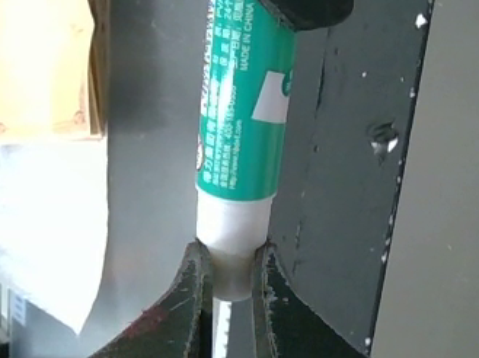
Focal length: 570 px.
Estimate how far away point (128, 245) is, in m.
0.513
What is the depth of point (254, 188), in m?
0.126
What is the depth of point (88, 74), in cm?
46.3
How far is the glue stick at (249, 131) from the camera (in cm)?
12.2
